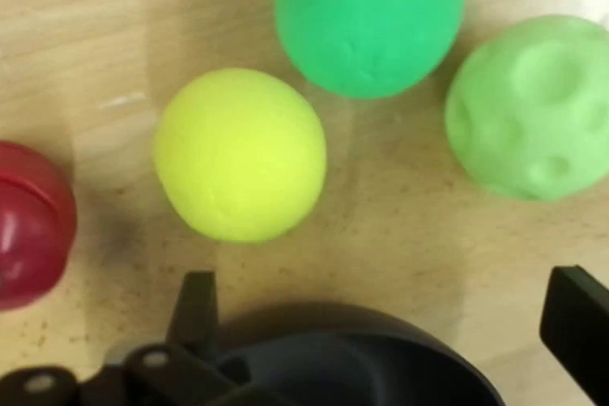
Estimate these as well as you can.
**Question:** What's the camera depth reading for the green ball at (365, 30)?
Options: 6.8 in | 12.6 in
**Answer:** 6.8 in

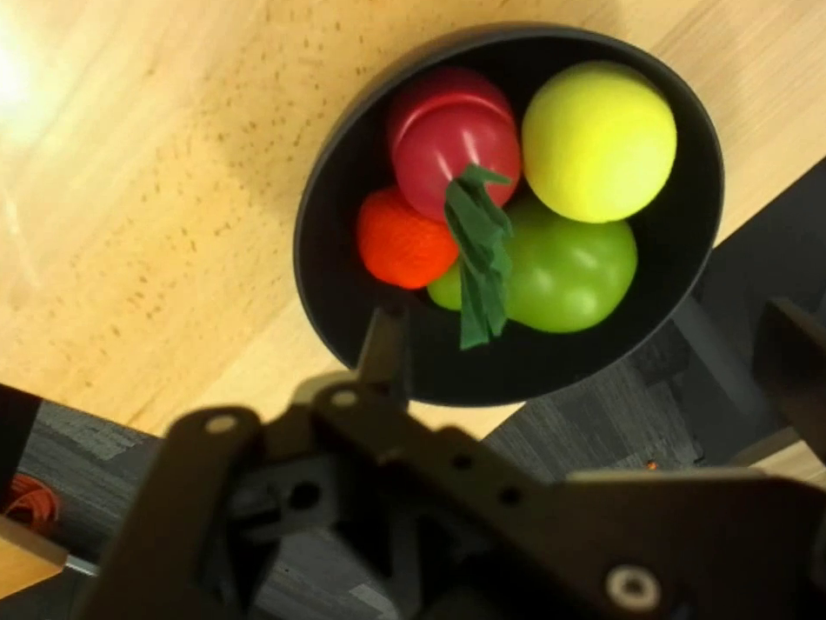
**Question:** What's the camera depth reading for the black bowl?
Options: 3.3 in | 6.5 in | 24.9 in | 12.8 in
**Answer:** 12.8 in

